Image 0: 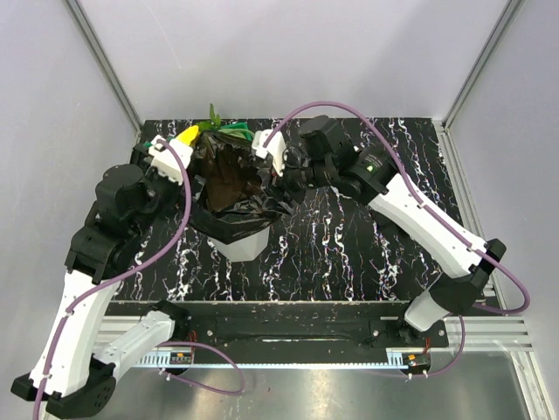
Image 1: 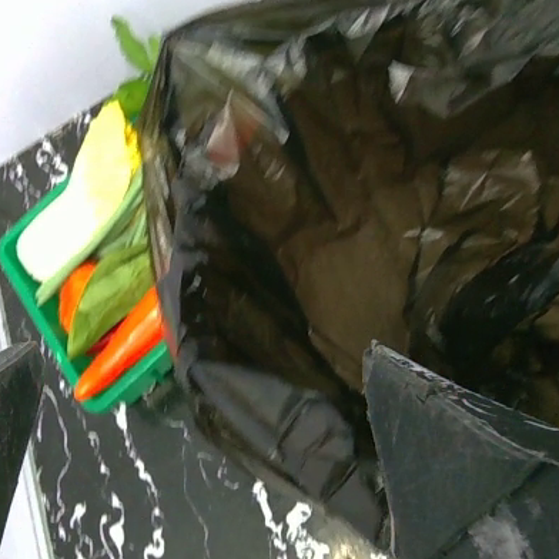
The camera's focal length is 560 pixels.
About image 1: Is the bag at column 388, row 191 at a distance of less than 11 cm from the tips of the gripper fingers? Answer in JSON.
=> {"estimate": false}
